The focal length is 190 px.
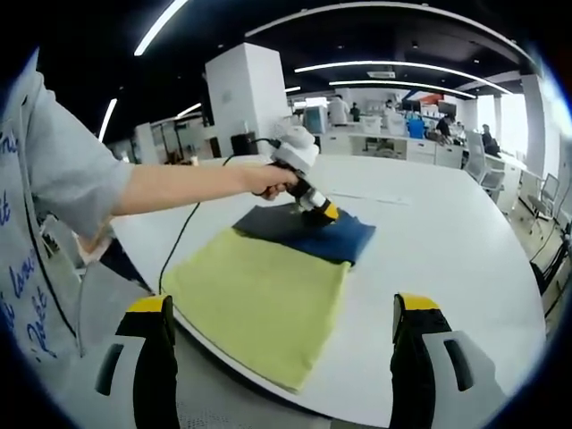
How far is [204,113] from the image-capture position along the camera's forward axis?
318.5 cm

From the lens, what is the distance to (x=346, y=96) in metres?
5.49

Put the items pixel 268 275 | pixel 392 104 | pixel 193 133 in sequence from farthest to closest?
pixel 193 133, pixel 392 104, pixel 268 275

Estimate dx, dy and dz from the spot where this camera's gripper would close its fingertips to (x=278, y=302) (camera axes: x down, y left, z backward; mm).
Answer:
(90, 19, -165)

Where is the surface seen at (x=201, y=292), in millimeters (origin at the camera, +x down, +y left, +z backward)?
(151, 159, -325)

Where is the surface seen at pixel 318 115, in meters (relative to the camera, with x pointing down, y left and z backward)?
(-1.334, -0.479, -2.259)

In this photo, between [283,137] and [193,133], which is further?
[193,133]

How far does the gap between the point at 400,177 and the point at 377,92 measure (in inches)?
250.47

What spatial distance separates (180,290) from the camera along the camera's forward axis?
332 mm

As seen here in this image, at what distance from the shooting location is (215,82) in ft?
8.78

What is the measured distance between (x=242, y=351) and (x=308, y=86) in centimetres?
716.8

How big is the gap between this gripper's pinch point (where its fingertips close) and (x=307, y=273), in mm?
223

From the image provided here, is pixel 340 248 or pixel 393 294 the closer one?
pixel 393 294

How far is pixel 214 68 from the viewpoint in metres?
2.52

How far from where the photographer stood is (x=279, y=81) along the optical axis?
2.94 metres

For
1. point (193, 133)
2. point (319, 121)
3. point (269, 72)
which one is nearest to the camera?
point (319, 121)

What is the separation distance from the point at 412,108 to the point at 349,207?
589.1 cm

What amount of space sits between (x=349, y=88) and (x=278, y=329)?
7.21m

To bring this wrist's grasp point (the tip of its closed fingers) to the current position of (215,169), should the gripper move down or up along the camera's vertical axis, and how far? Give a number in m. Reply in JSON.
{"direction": "up", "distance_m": 0.128}

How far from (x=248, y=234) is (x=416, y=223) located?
44.9 cm

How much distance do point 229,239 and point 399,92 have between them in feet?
23.02

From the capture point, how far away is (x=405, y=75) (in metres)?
3.83

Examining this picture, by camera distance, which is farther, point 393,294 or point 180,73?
point 180,73

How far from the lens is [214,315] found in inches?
10.86

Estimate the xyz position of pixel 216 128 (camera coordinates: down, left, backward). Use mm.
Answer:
(-1673, 1266, -3212)

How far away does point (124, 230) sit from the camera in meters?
0.65

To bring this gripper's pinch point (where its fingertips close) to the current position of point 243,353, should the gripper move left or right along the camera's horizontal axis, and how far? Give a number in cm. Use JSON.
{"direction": "left", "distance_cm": 6.7}
